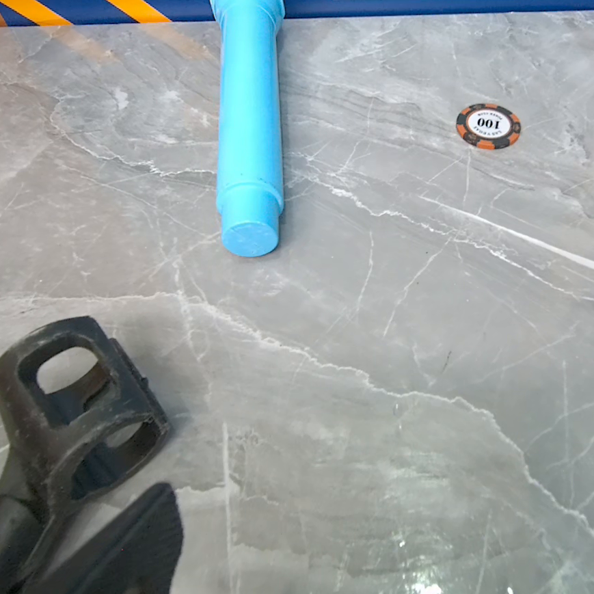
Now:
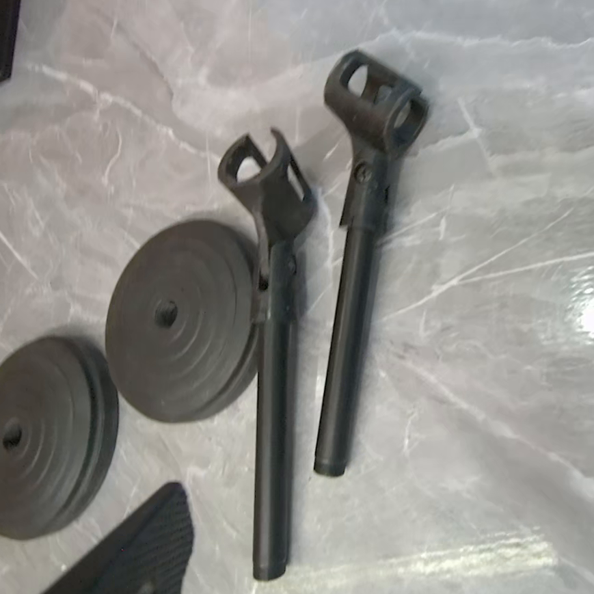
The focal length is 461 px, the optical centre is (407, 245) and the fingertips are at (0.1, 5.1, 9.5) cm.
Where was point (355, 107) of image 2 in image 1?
[25, 416]
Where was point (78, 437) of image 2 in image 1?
out of view
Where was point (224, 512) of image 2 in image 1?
out of view
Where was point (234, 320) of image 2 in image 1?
out of view
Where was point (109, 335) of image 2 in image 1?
out of view
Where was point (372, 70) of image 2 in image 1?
[97, 355]
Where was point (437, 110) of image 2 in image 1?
[188, 433]
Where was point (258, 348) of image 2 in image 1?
out of view
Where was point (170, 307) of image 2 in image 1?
out of view
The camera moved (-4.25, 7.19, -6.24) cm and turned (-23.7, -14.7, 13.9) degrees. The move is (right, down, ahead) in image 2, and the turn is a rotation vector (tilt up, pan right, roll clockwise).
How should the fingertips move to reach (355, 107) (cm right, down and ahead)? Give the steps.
Match in image 1: (25, 416)
Lens distortion: small, but non-square pixels can throw off triangulation
Estimated depth ≈ 23.9 cm
Right of the camera ≈ -2.7 cm
Down from the camera ≈ -6.6 cm
Offset = (right, down, depth) - fingertips = (-2.7, -6.6, 23.9) - (0.1, 5.1, 9.5) = (-2.8, -11.7, 14.4) cm
Between the fingers? no
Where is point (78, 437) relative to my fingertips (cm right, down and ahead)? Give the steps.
Match in image 1: out of view, so can't triangulate
Estimated depth ≈ 27.0 cm
Right of the camera ≈ -19.3 cm
Down from the camera ≈ 10.6 cm
Offset = (right, down, depth) - fingertips = (-19.3, 10.6, 27.0) - (0.1, 5.1, 9.5) = (-19.4, 5.5, 17.5) cm
Between the fingers? no
